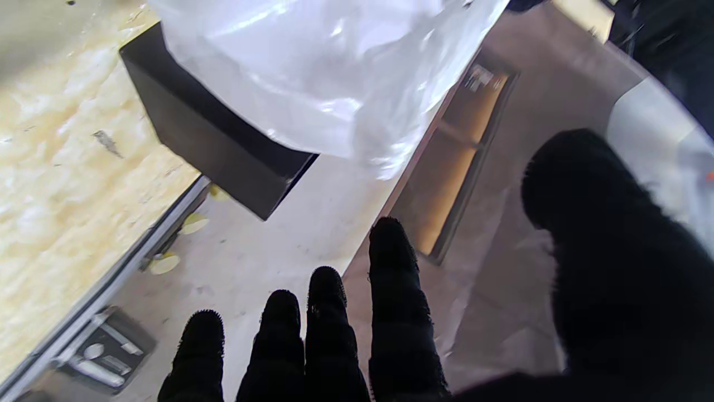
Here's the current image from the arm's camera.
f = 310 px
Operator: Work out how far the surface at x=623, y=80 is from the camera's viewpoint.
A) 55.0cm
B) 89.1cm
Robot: B
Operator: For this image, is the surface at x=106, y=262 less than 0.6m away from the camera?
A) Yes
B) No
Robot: A
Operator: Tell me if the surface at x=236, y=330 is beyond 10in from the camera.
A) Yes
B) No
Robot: A
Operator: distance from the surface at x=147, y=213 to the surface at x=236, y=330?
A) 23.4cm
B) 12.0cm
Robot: A
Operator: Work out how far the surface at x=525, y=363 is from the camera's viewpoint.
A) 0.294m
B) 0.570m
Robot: B
